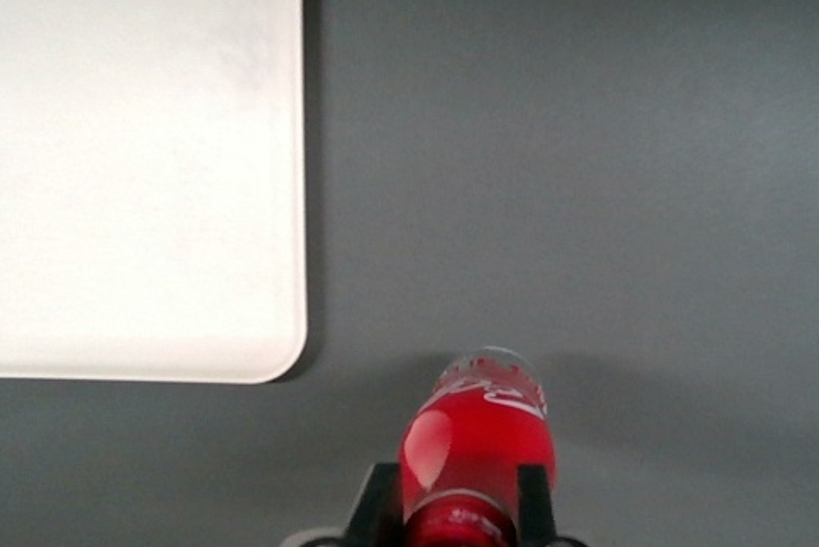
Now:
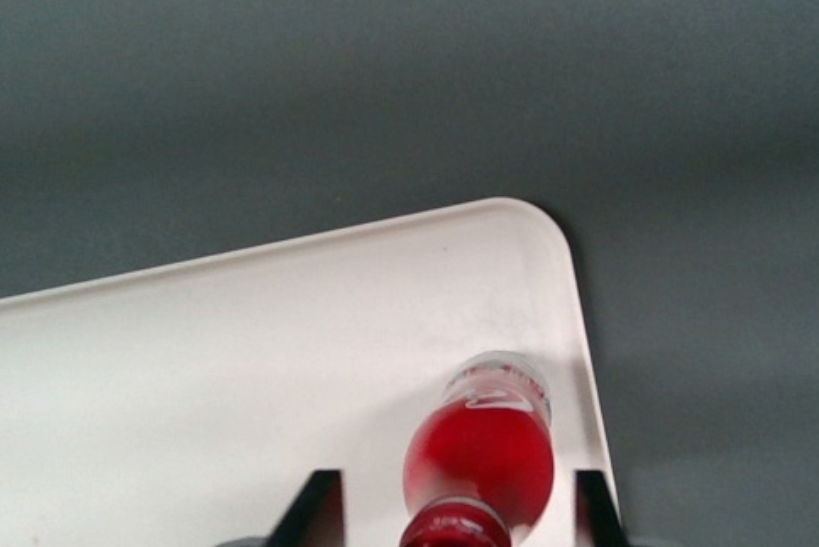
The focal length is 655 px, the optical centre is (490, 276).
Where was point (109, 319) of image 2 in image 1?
out of view
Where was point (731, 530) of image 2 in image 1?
[399, 251]
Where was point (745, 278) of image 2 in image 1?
[450, 35]
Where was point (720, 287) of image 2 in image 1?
[427, 38]
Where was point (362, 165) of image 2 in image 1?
out of view
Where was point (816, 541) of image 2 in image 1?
[468, 273]
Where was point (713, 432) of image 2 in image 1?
[399, 163]
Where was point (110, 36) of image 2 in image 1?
out of view
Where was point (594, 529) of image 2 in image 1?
on the gripper
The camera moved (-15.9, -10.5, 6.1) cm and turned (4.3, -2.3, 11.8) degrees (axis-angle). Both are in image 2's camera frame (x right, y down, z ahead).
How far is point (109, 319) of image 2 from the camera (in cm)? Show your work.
Same point in image 1: out of view, so can't triangulate
Estimated depth ~ 33.8 cm
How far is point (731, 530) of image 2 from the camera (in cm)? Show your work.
Same point in image 1: (399, 251)
Lens distortion: small
Without the rotation = (399, 251) rotated by (-4.3, 2.3, -11.8) degrees = (427, 316)
Shift in x = 427 - 731 = -304 px
Pixels from centre = 427 - 490 = -63 px
Depth = (focal length * move right - pixels from centre * move ahead) / shift = (655 * (-15.9) - (-63) * 6.1) / (-304) = (-10414.5 - (-384.3)) / (-304) = -10030.2 / (-304) = 33.0 cm
